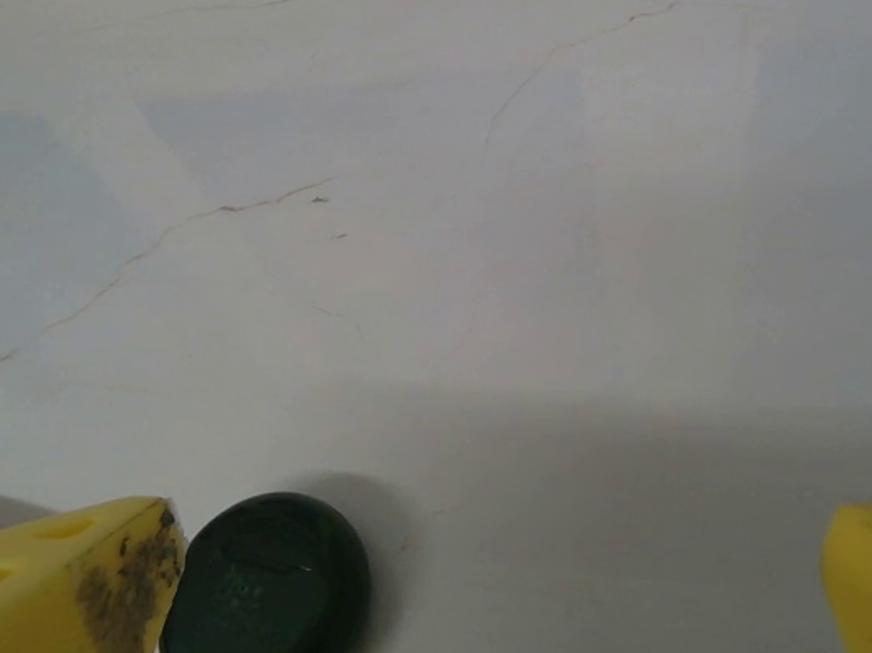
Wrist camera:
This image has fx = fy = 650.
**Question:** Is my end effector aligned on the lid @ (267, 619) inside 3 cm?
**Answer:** No.

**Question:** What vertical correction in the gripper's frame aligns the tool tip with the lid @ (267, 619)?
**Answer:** 5.4 cm down.

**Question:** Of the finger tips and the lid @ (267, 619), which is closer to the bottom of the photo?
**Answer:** The lid @ (267, 619).

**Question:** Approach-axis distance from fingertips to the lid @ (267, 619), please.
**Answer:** 2.6 cm.

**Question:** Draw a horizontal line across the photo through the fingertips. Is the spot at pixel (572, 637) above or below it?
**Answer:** Below.

